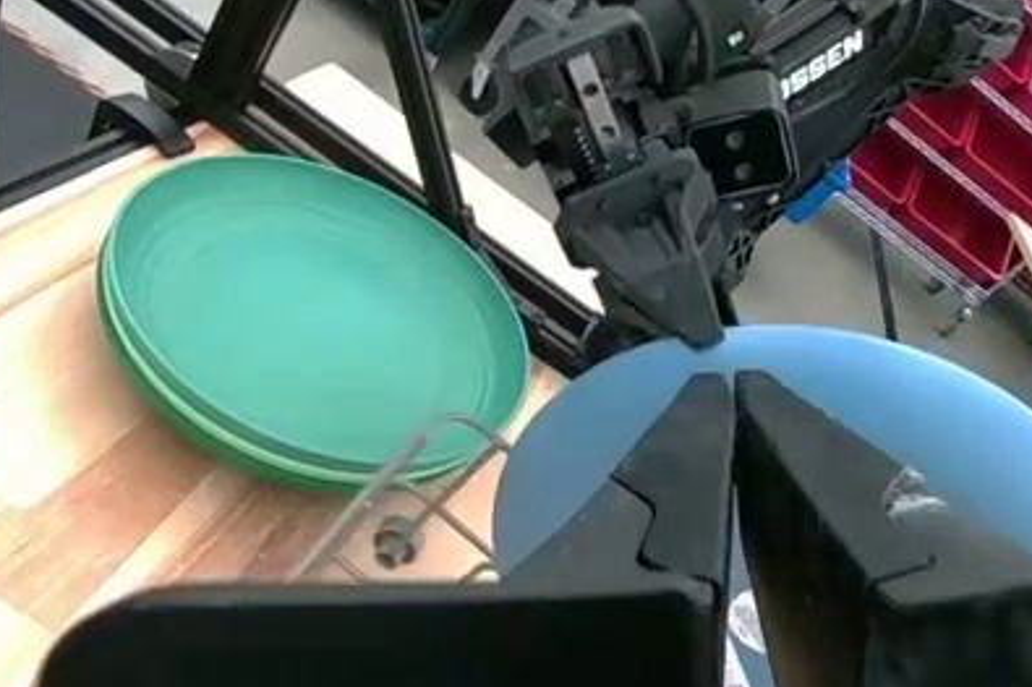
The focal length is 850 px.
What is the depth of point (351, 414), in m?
0.491
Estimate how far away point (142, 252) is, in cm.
47.0
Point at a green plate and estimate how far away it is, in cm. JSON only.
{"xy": [317, 319], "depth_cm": 53.2}
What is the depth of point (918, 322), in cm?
345.6
